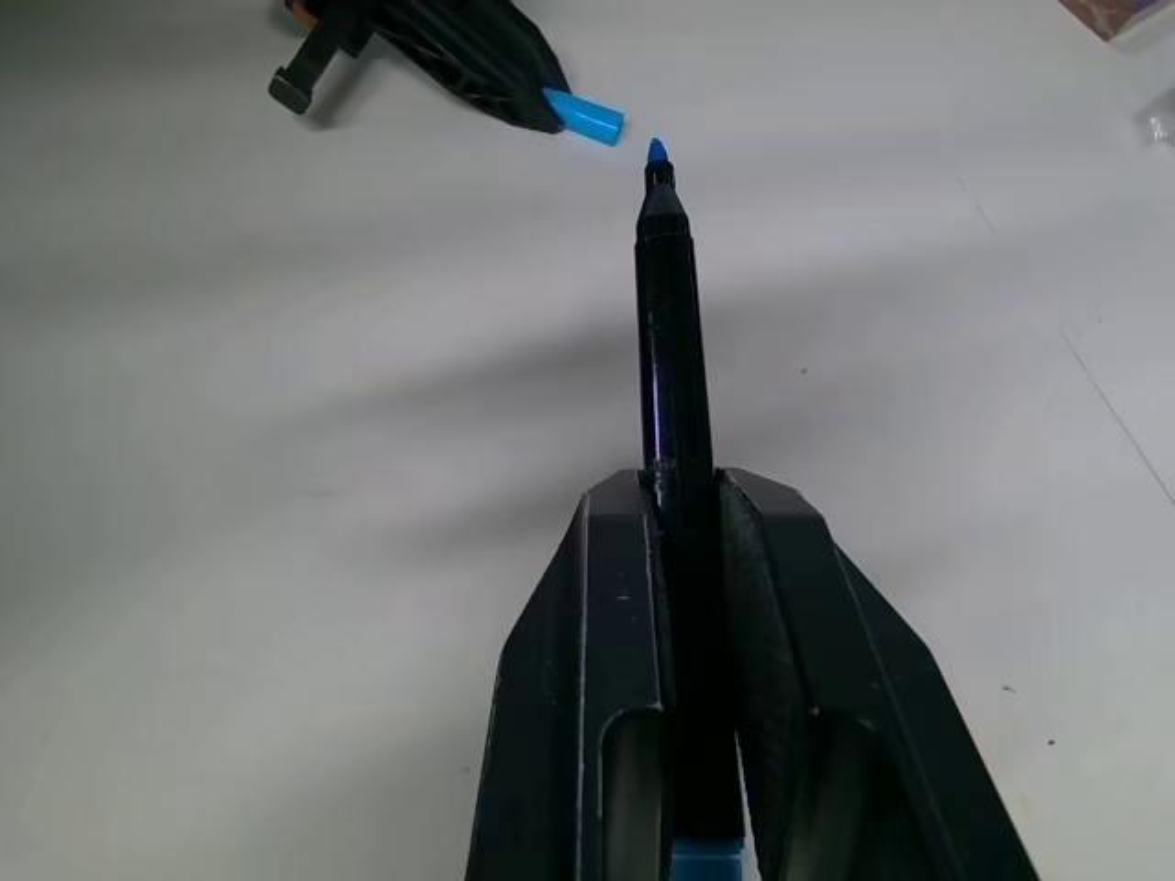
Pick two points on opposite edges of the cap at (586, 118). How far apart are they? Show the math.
Real span ≈ 2.7 cm
Opposite edges: (554, 107), (621, 131)
Span in the image = √((621 - 554)² + (131 - 107)²) = 71 px
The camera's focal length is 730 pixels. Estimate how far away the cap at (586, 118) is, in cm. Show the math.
Depth = focal length × real span / span in the image = 730 × 2.7 / 71 = 27.8 cm
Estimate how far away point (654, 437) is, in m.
0.099
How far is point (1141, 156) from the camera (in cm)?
37.3
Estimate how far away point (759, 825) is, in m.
0.072
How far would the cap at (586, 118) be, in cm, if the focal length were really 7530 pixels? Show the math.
Depth = focal length × real span / span in the image = 7530 × 2.7 / 71 = 286.4 cm
